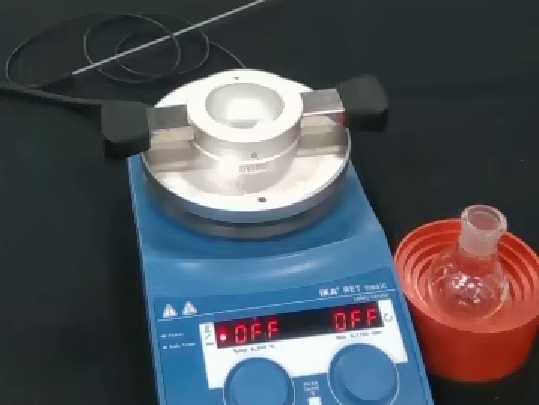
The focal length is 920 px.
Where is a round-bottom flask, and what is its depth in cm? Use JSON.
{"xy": [468, 276], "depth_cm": 57.4}
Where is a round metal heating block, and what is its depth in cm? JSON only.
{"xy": [246, 148], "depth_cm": 58.3}
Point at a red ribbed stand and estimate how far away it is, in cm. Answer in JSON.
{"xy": [472, 350], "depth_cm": 56.1}
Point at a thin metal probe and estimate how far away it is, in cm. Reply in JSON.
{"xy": [225, 15], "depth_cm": 89.9}
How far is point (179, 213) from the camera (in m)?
0.593
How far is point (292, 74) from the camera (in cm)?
82.6
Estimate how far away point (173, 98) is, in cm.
65.0
